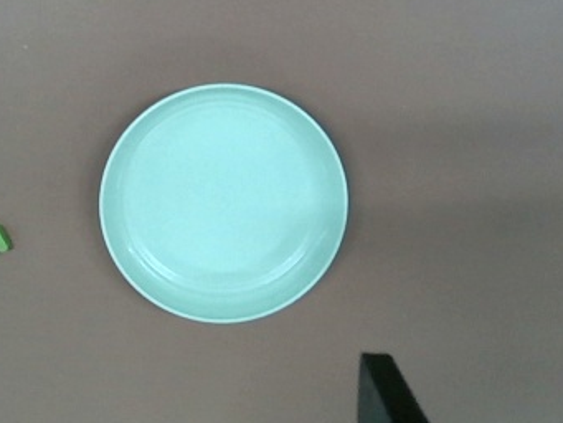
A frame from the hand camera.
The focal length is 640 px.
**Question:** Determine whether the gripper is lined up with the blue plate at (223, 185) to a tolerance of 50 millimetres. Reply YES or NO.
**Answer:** YES.

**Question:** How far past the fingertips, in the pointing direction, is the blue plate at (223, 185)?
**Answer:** About 367 millimetres.

